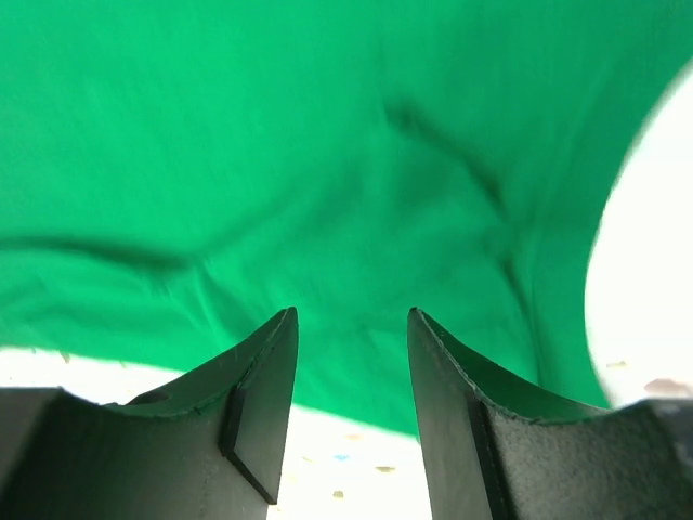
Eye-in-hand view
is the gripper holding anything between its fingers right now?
No, nothing gripped.

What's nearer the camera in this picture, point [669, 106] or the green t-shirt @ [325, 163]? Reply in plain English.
Point [669, 106] is nearer the lens.

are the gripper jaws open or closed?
Open.

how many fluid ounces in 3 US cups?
3 US cups is 24 US fluid ounces.

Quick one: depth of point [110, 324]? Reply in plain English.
Somewhere near 0.316 m.

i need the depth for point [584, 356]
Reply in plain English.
It's roughly 0.194 m from the lens.

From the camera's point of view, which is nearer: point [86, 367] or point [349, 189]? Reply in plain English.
Point [349, 189], it seems.

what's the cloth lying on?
The green cloth is lying on a white surface with small coloured specks.

